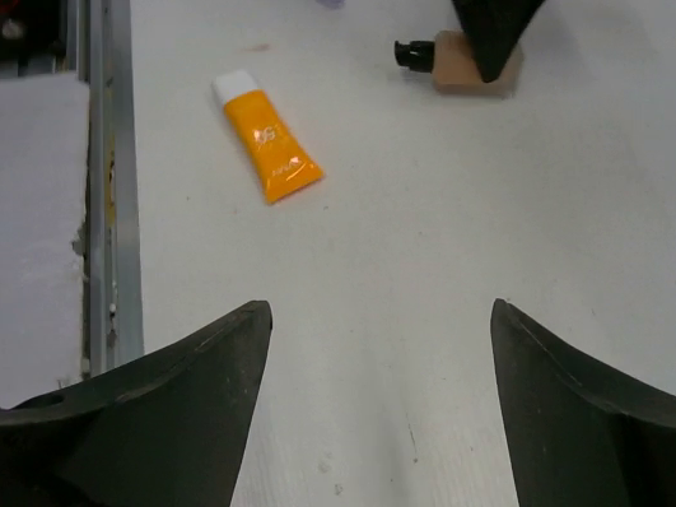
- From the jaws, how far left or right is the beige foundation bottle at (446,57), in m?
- right: 0.040 m
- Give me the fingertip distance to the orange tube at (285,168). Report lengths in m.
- 0.244 m
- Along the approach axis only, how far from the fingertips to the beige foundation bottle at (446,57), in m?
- 0.285 m
